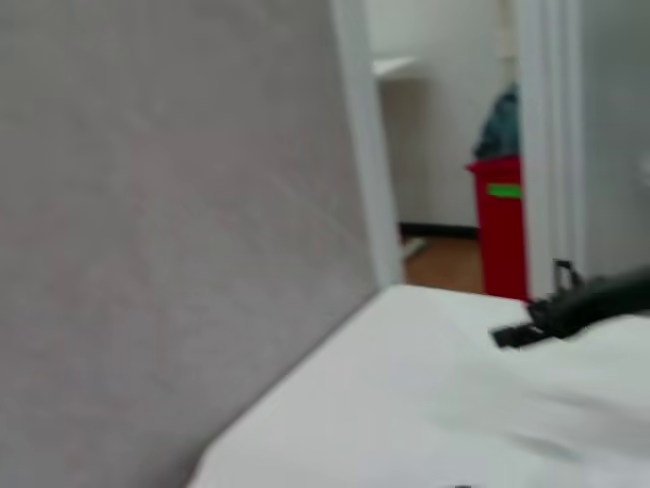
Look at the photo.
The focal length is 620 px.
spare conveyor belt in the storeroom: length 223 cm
Q: How far back from the lens is the surface at <582, 249> in cm? Answer in a sentence.
A: The surface at <582, 249> lies at roughly 104.2 cm from the camera.
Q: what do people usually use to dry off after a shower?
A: a towel
Q: Depth reading at the red bin at pixel <499, 224> in cm? Answer in a sentence.
A: The range from the camera to the red bin at pixel <499, 224> is 223.1 cm.
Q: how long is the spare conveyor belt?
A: 223 cm
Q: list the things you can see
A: white table, grey panel, black robot part, red bin
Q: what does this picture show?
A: A blurry view over a white tabletop next to a grey panel, with a black robot part on the right and a red bin in the background.
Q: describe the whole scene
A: A white table runs along a grey partition that fills the left side of the view. A black mechanical part reaches in over the table from the right. Behind the table, past a gap between pale frames, there's a red bin with a green label and something dark bluish on top.
